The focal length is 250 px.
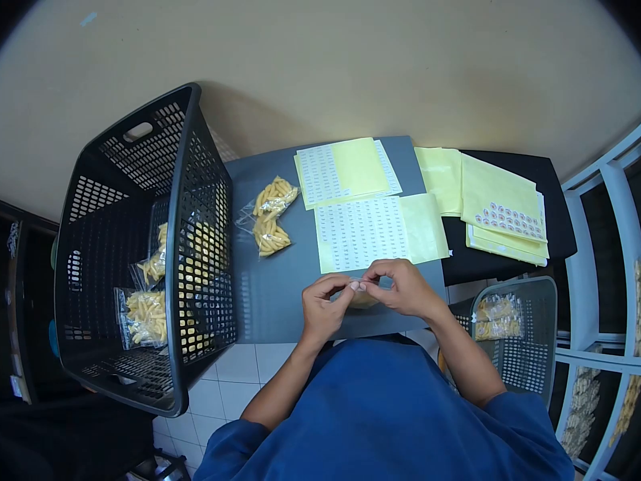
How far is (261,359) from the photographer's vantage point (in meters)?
1.33

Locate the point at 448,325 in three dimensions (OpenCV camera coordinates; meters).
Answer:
(0.192, 0.125, 0.318)

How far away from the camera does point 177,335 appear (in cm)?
24.1

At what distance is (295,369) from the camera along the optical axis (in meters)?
0.36

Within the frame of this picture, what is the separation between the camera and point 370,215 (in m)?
0.56

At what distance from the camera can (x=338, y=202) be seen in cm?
58.1

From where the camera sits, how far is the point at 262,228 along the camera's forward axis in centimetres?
56.0

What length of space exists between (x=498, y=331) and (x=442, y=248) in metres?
0.61

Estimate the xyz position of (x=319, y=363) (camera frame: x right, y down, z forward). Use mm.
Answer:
(-1, 227, 417)

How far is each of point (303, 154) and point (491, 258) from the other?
596 millimetres

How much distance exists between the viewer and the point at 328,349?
1.481 feet

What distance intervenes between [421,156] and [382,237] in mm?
300

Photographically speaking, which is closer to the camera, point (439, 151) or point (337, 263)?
point (337, 263)

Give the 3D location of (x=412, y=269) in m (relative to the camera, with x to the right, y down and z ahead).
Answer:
(0.141, 0.043, 0.355)

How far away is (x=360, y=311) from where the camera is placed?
1.595 feet

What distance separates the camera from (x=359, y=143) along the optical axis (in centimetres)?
60.9

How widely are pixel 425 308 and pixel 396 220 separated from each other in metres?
0.27

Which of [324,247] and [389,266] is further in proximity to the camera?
[324,247]

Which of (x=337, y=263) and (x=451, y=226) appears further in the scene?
(x=451, y=226)

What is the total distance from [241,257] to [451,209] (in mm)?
568

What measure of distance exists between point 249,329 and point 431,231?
48.4 cm

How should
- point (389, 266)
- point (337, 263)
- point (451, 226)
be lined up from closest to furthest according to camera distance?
point (389, 266)
point (337, 263)
point (451, 226)

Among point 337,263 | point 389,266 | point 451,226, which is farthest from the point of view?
point 451,226
